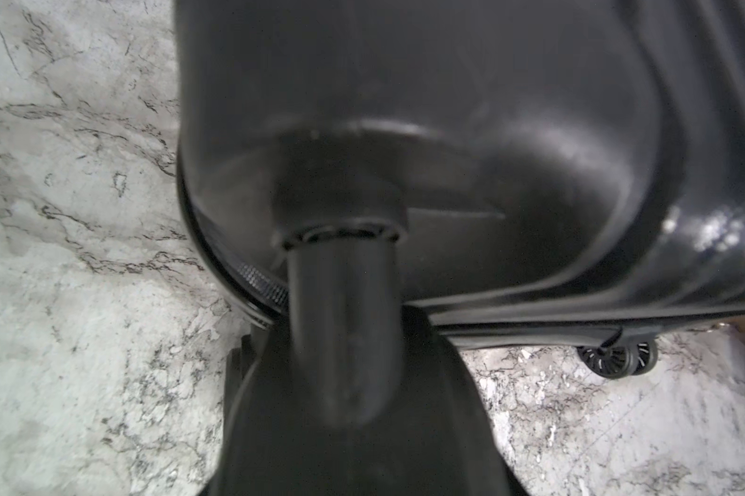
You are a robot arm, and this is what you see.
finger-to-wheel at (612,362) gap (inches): 11.9
